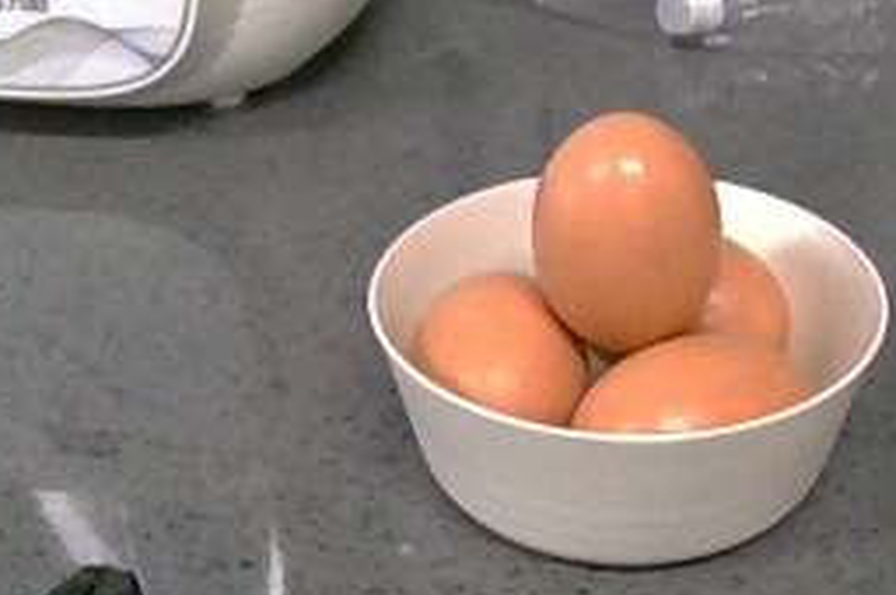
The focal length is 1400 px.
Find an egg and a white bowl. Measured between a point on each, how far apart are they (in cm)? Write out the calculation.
Egg: pixel (628, 190), depth ≈ 30.1 cm
White bowl: pixel (621, 502), depth ≈ 29.1 cm
Difference across the image ≈ 6.6 cm
Depth difference = 30.1 - 29.1 = 1.0 cm
Straight-line distance = √(difference across the image² + depth difference²) = √(6.6² + 1.0²) = 6.7 cm
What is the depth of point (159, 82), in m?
0.485
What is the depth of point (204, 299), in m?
0.412
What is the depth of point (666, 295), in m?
0.310
